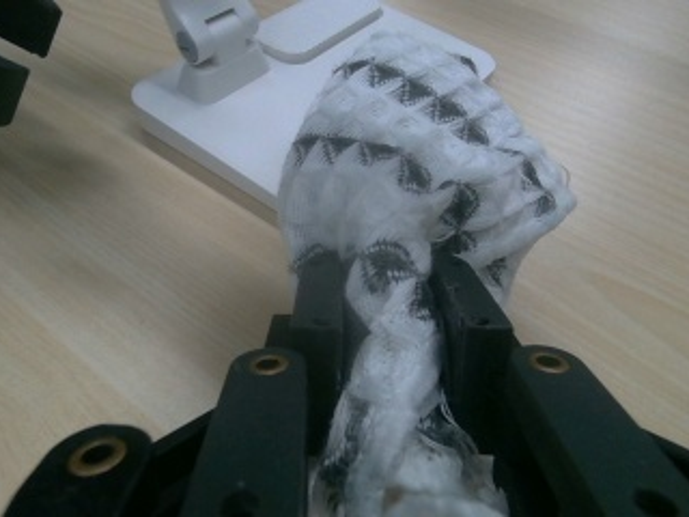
<question>As seen in the photo, which lies farther from the camera: the cloth at 423,184 or the spot at pixel 205,76?</question>
<answer>the spot at pixel 205,76</answer>
<question>Which of the spot at pixel 274,244 or the spot at pixel 287,89 is the shorter distance from the camera?</question>
<answer>the spot at pixel 274,244</answer>
<question>distance from camera to the spot at pixel 606,121? A rough figure will do.</question>
<answer>around 260 millimeters</answer>
